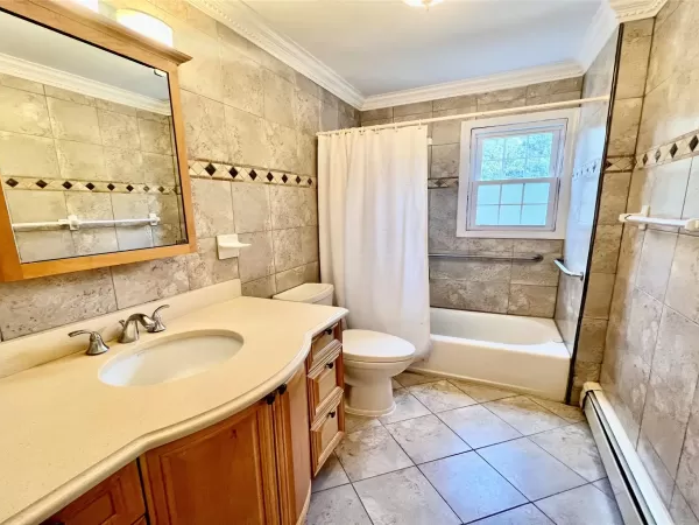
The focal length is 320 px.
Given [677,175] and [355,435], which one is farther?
[355,435]

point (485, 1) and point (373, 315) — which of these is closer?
point (485, 1)

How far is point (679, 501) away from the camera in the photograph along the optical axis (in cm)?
116

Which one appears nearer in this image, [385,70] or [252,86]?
[252,86]

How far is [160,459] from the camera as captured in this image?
0.67 metres

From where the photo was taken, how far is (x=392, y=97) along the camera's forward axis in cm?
281

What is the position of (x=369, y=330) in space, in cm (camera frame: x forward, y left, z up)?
(224, -12, -47)

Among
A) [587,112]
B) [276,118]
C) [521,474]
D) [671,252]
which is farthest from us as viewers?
[587,112]

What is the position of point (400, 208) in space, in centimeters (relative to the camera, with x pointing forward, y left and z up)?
(216, -32, 36)

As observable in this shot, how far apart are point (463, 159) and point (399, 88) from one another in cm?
79

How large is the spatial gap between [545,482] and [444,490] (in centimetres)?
47

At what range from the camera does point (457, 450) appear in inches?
67.0

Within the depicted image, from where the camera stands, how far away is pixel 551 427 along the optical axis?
1903 millimetres

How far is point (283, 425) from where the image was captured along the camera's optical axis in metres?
0.99

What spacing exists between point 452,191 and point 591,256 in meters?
1.20

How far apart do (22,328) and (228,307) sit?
718mm

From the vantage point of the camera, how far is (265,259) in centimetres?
184

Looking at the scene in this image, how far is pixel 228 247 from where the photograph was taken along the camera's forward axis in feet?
5.03

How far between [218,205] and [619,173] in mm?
2042

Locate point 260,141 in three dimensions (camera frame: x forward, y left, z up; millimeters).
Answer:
(1747, 514, 677)

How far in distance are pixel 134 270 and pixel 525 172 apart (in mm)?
2794

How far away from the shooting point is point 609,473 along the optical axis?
1543mm

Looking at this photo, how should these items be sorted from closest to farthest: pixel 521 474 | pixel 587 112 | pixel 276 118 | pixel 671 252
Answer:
pixel 671 252 < pixel 521 474 < pixel 276 118 < pixel 587 112
